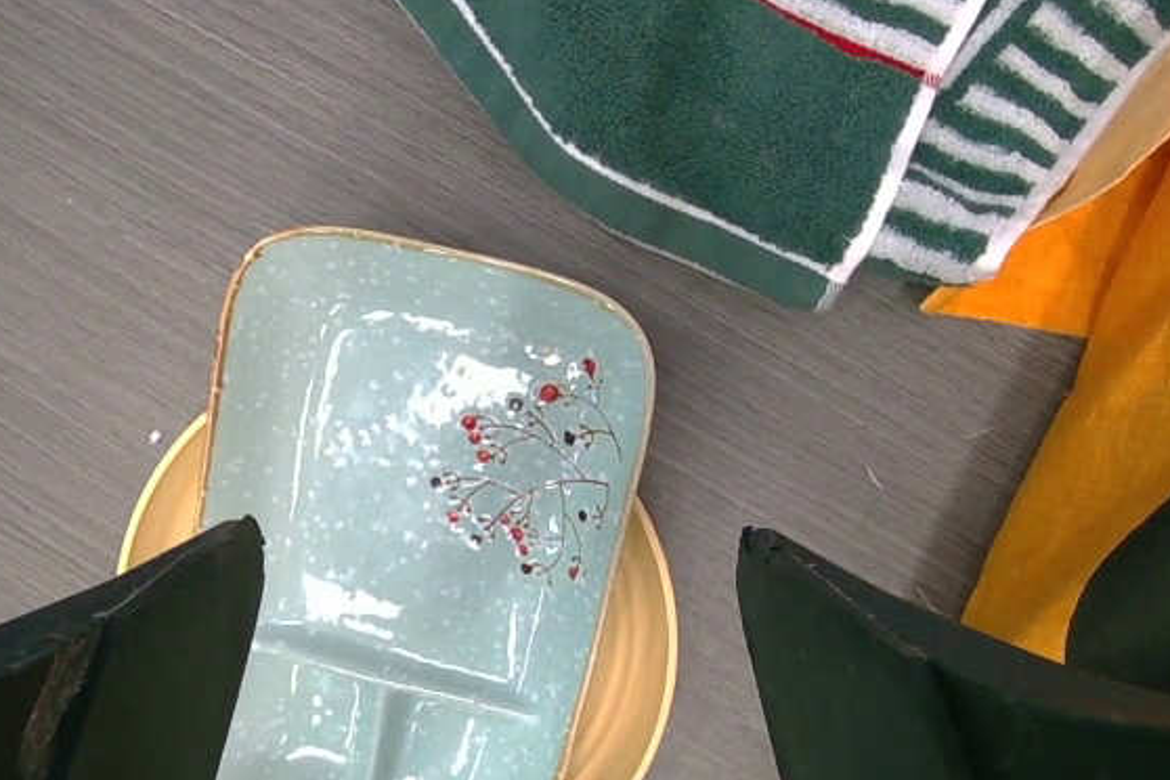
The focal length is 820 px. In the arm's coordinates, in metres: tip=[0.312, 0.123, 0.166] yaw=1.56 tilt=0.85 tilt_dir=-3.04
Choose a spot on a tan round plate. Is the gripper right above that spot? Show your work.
Tan round plate: at (630, 688)
Going straight down, the gripper lands at: (544, 492)
Offset right in the image ≈ 0.029 m
Offset up in the image ≈ -0.070 m
Image right, in the arm's axes = (cos(yaw), sin(yaw)) = (cos(1.56), sin(1.56)) = (0.011, 1.000)
Image up, in the arm's axes = (-sin(yaw), cos(yaw)) = (-1.000, 0.011)
Move = offset right · image right + offset up · image up = 0.029 · (0.011, 1.000) + (-0.070) · (-1.000, 0.011) = (0.070, 0.028) m
New position = tip + move = (0.312, 0.123) + (0.070, 0.028) = (0.382, 0.151) m
Distance to move = √(0.070² + 0.028²) = 0.075 m
Lined up (within 0.02 m)? 0.075 ≥ 0.02, so no
